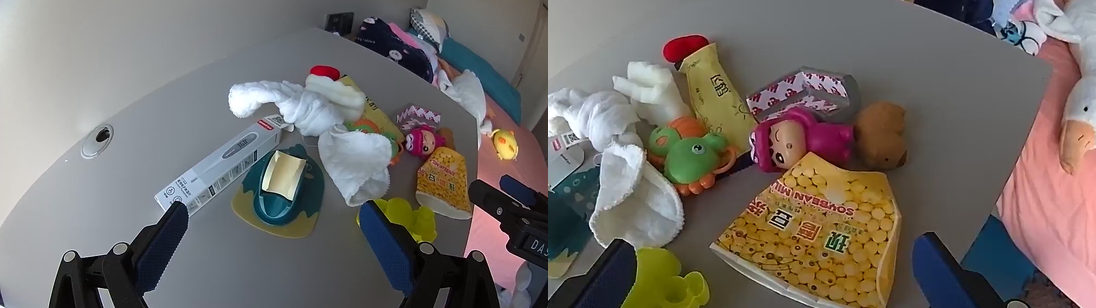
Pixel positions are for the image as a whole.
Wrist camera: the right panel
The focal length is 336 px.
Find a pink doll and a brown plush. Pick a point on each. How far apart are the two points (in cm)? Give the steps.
Pink doll: pixel (796, 142), depth ≈ 20.4 cm
Brown plush: pixel (883, 133), depth ≈ 20.5 cm
Gap in the image plane ≈ 5.6 cm
Depth gap = 20.5 - 20.4 = 0.1 cm
Straight-line distance = √(gap in the image plane² + depth gap²) = √(5.6² + 0.1²) = 5.6 cm
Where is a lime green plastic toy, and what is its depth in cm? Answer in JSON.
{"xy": [665, 292], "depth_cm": 16.4}
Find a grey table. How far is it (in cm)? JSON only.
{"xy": [911, 84], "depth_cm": 26.6}
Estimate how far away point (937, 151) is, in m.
0.220
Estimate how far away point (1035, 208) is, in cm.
61.4
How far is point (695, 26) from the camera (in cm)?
39.3
